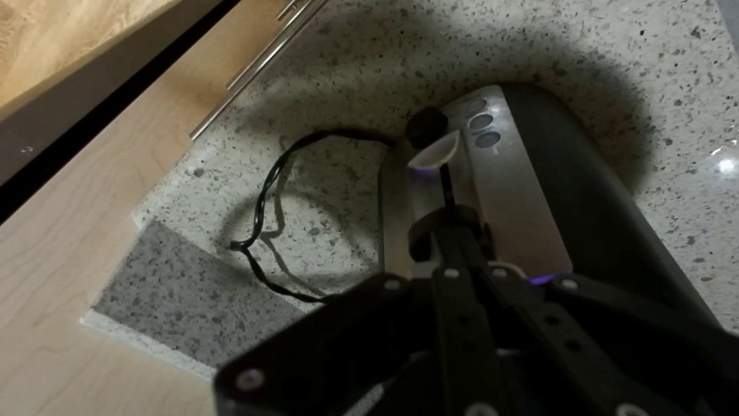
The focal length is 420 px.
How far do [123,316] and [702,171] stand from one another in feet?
1.524

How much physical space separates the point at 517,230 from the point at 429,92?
0.154 metres

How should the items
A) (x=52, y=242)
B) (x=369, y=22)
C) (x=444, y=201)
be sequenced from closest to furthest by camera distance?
(x=444, y=201) < (x=369, y=22) < (x=52, y=242)

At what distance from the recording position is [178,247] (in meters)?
0.387

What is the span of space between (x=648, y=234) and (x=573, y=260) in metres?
0.057

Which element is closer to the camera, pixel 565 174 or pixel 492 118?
pixel 565 174

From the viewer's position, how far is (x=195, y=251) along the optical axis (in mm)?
399

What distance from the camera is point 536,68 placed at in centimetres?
29.2

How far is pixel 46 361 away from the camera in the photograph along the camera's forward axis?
0.287m

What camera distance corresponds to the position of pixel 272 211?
37.7cm

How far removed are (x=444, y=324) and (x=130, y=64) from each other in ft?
2.014

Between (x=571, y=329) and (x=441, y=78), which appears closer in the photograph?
(x=571, y=329)

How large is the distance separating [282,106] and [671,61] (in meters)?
0.270

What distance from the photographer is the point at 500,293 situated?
4.61 inches

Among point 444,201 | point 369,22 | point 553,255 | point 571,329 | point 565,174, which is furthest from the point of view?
point 369,22

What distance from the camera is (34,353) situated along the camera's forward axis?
28.4cm

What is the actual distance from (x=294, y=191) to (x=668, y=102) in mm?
291

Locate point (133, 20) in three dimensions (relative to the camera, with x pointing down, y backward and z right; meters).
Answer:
(-0.496, -1.117, -0.631)

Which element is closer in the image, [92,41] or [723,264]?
[723,264]

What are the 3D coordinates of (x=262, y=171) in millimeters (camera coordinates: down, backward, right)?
(-30, -350, -91)

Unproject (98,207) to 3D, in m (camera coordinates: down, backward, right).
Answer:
(-0.001, -0.371, -0.240)

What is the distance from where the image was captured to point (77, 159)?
0.380 meters

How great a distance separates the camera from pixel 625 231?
0.181 meters
